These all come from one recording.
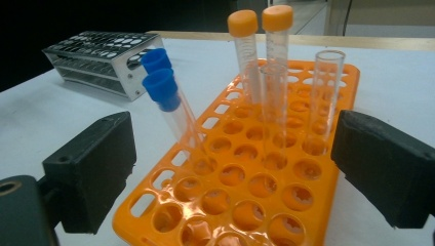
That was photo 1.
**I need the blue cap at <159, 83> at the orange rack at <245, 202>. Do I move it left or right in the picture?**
right

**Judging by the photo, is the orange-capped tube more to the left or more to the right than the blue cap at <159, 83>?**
right

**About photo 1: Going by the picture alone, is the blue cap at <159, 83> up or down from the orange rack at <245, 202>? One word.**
up

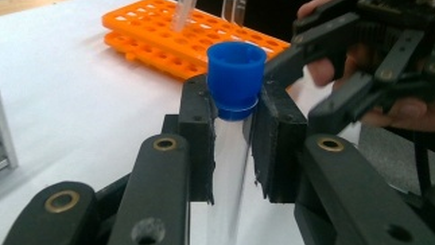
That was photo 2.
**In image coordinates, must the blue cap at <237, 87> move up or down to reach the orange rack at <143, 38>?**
up

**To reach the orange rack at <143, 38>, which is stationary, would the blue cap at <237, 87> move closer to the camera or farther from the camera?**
farther

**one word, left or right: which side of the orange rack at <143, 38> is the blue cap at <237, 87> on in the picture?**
right

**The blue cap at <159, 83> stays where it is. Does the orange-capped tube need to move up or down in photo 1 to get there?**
down

